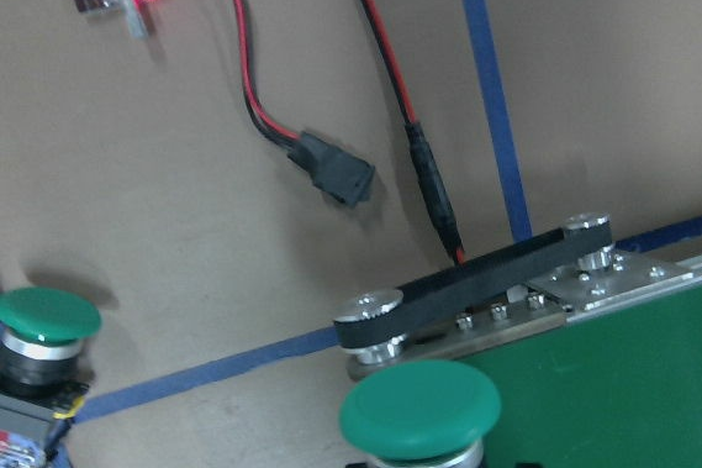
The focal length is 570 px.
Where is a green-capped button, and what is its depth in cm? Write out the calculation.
Pixel: (426, 408)
Edges: (340, 426), (498, 394)
Apparent size = √((498 - 340)² + (426 - 394)²) = 161 px
Real size ≈ 3.9 cm
Depth = focal length · real size / apparent size = 570 · 3.9 / 161 = 13.8 cm
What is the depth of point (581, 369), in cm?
21.9
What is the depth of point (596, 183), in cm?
27.9
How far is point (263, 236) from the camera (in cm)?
25.9
